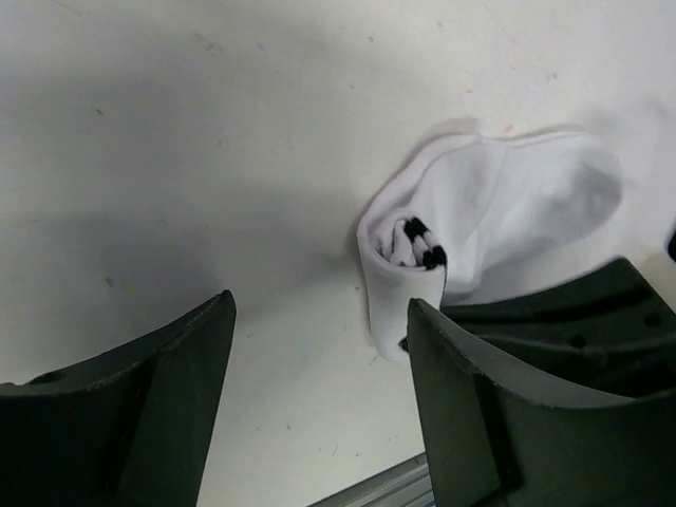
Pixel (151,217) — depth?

128 mm

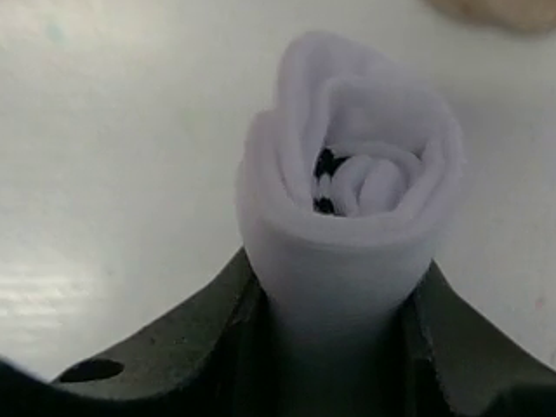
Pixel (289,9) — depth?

263 mm

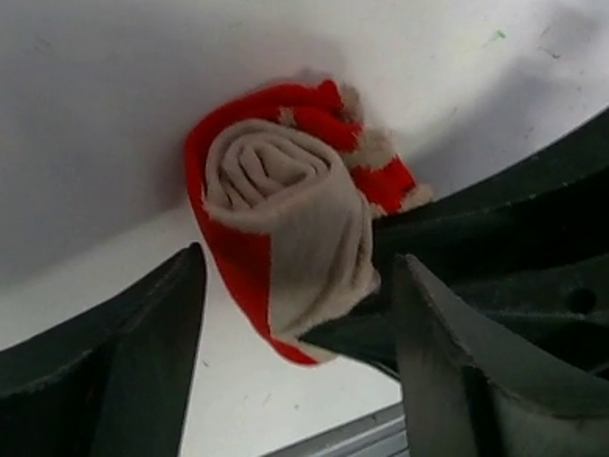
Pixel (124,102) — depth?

140 mm

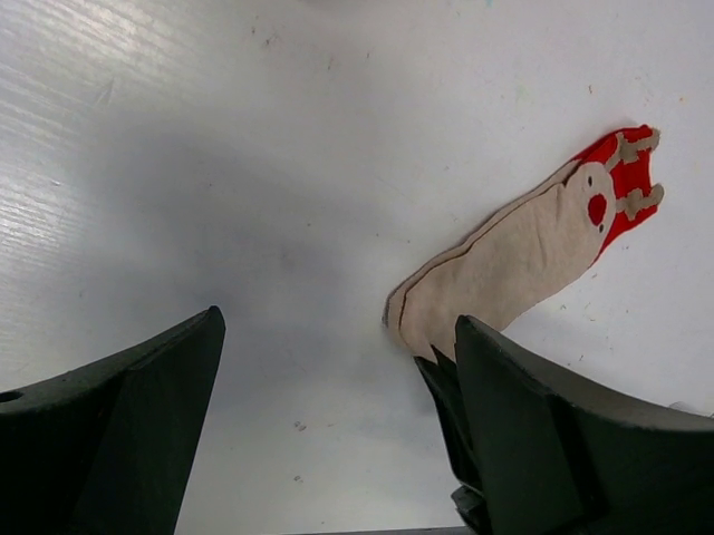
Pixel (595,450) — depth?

62 mm

